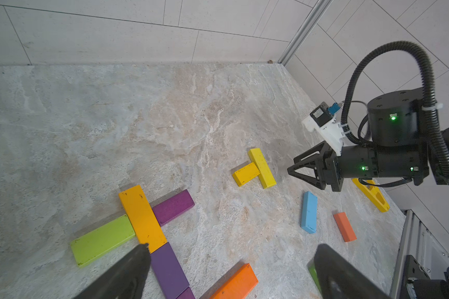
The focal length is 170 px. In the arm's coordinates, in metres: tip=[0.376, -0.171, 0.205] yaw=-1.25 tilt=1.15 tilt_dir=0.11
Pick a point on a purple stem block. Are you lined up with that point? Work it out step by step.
Purple stem block: at (168, 268)
Where the gripper would land if lowered vertically: (177, 273)
Offset right in the image: about -0.012 m
Offset up in the image: about 0.005 m
Image right, in the arm's axes = (cos(yaw), sin(yaw)) = (cos(-1.25), sin(-1.25)) = (0.315, -0.949)
Image up, in the arm's axes = (-sin(yaw), cos(yaw)) = (0.949, 0.315)
Move = offset right * image right + offset up * image up = -0.012 * (0.315, -0.949) + 0.005 * (0.949, 0.315) = (0.001, 0.013) m
Goal = tip + move = (0.376, -0.171) + (0.001, 0.013) = (0.377, -0.158) m
Distance to move = sqrt(0.001^2 + 0.013^2) = 0.013 m
Lined up (within 0.02 m)? 0.013 < 0.02, so yes
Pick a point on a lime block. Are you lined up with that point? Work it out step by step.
Lime block: at (102, 239)
Where the gripper would land if lowered vertically: (177, 273)
Offset right in the image: about -0.094 m
Offset up in the image: about 0.029 m
Image right, in the arm's axes = (cos(yaw), sin(yaw)) = (cos(-1.25), sin(-1.25)) = (0.315, -0.949)
Image up, in the arm's axes = (-sin(yaw), cos(yaw)) = (0.949, 0.315)
Move = offset right * image right + offset up * image up = -0.094 * (0.315, -0.949) + 0.029 * (0.949, 0.315) = (-0.002, 0.098) m
Goal = tip + move = (0.376, -0.171) + (-0.002, 0.098) = (0.374, -0.073) m
Distance to move = sqrt((-0.002)^2 + 0.098^2) = 0.098 m
Lined up (within 0.02 m)? 0.098 >= 0.02, so no
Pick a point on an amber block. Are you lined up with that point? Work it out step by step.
Amber block: at (141, 214)
Where the gripper would land if lowered vertically: (177, 273)
Offset right in the image: about -0.060 m
Offset up in the image: about 0.061 m
Image right, in the arm's axes = (cos(yaw), sin(yaw)) = (cos(-1.25), sin(-1.25)) = (0.315, -0.949)
Image up, in the arm's axes = (-sin(yaw), cos(yaw)) = (0.949, 0.315)
Move = offset right * image right + offset up * image up = -0.060 * (0.315, -0.949) + 0.061 * (0.949, 0.315) = (0.039, 0.076) m
Goal = tip + move = (0.376, -0.171) + (0.039, 0.076) = (0.415, -0.095) m
Distance to move = sqrt(0.039^2 + 0.076^2) = 0.085 m
Lined up (within 0.02 m)? 0.085 >= 0.02, so no
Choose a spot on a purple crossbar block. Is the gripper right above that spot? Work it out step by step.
Purple crossbar block: at (173, 207)
Where the gripper would land if lowered vertically: (177, 273)
Offset right in the image: about -0.020 m
Offset up in the image: about 0.077 m
Image right, in the arm's axes = (cos(yaw), sin(yaw)) = (cos(-1.25), sin(-1.25)) = (0.315, -0.949)
Image up, in the arm's axes = (-sin(yaw), cos(yaw)) = (0.949, 0.315)
Move = offset right * image right + offset up * image up = -0.020 * (0.315, -0.949) + 0.077 * (0.949, 0.315) = (0.067, 0.043) m
Goal = tip + move = (0.376, -0.171) + (0.067, 0.043) = (0.443, -0.128) m
Distance to move = sqrt(0.067^2 + 0.043^2) = 0.080 m
Lined up (within 0.02 m)? 0.080 >= 0.02, so no
